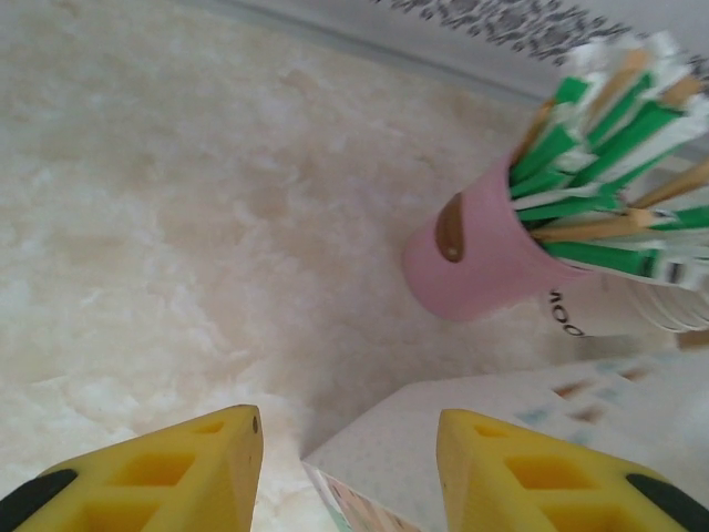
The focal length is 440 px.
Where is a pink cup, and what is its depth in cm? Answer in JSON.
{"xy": [493, 268], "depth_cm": 31.0}
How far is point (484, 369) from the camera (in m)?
0.410
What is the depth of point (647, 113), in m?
0.234
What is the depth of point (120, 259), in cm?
34.0
